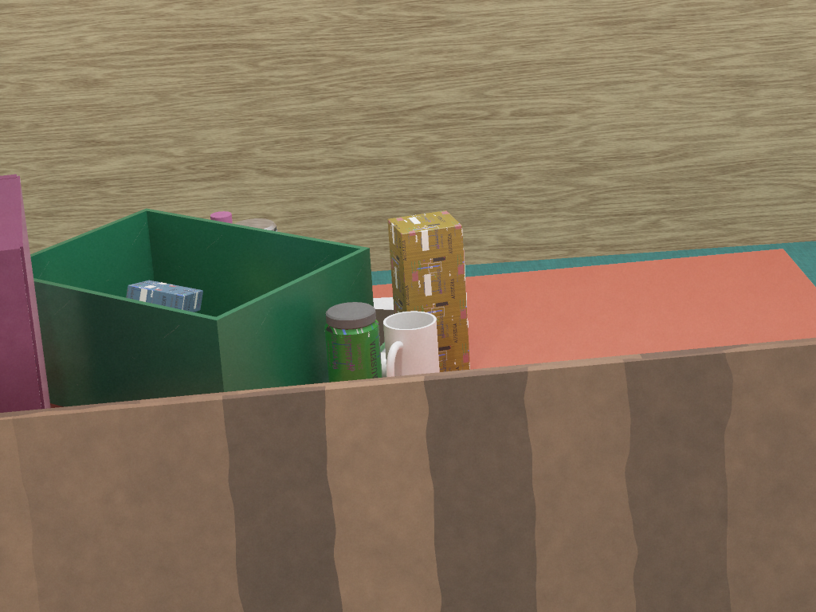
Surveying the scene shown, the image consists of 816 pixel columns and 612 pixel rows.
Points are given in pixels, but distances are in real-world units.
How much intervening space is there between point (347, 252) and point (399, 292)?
91mm

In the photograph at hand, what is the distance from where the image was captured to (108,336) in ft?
8.39

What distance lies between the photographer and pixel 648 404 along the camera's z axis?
2192 mm

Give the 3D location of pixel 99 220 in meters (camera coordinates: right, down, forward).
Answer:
(-0.796, -0.221, 5.250)

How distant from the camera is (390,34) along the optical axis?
16.753 feet

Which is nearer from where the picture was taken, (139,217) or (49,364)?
(49,364)

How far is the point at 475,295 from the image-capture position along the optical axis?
116.70 inches

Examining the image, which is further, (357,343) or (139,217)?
(139,217)

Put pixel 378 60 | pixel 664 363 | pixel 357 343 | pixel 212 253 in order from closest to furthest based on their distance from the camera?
1. pixel 664 363
2. pixel 357 343
3. pixel 212 253
4. pixel 378 60

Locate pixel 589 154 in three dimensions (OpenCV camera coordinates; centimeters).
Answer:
(46.6, -39.0, 522.7)

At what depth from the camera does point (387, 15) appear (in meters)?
5.09

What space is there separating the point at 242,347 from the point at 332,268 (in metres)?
0.19

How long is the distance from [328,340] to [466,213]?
2750mm

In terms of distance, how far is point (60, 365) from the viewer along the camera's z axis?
263.3 cm

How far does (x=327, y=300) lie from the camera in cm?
259.8

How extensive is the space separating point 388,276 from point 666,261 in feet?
7.42

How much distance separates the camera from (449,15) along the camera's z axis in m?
5.09
